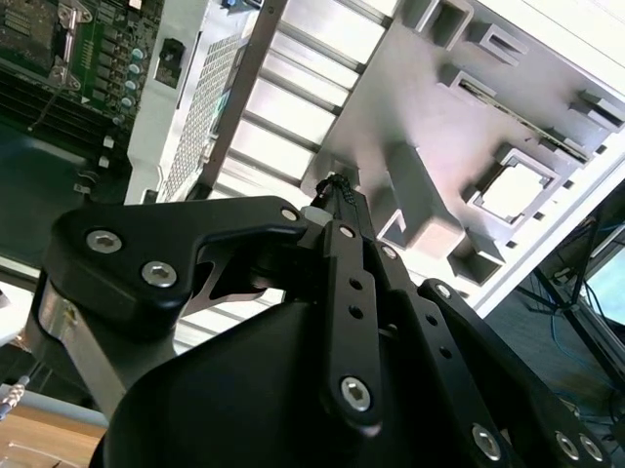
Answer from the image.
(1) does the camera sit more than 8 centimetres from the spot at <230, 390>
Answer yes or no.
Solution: no
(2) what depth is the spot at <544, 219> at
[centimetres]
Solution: 39.3 centimetres
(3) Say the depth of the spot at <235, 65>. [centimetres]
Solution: 29.1 centimetres
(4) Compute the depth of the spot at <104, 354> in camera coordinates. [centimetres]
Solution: 6.9 centimetres
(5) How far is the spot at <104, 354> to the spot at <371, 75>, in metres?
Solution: 0.306 metres
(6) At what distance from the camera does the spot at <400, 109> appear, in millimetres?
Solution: 334 millimetres
